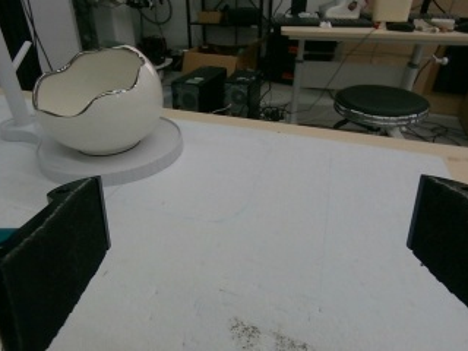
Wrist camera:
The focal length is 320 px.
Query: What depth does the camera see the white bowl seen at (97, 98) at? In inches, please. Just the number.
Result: 11.4
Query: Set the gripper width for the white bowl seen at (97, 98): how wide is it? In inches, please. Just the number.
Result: 4.9
